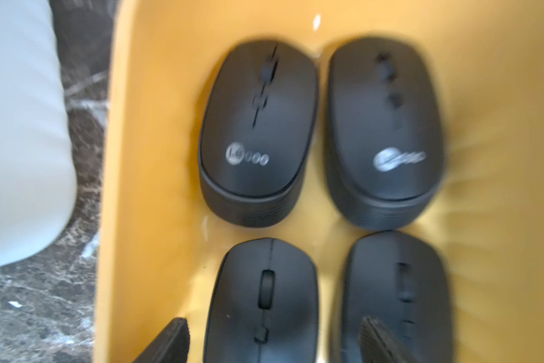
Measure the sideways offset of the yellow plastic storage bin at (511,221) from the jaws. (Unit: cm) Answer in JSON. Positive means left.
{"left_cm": -9.7}
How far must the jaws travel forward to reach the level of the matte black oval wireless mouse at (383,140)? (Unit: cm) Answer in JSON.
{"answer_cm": 4.8}
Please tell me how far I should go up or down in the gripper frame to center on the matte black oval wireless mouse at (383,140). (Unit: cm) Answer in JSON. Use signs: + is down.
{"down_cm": -6.3}
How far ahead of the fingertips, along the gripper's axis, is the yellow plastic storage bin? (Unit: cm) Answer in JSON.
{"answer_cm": 1.7}
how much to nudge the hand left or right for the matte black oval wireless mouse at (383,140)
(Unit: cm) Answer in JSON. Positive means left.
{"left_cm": -5.3}
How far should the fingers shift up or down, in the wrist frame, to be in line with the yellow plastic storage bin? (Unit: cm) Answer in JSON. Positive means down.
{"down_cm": -3.9}
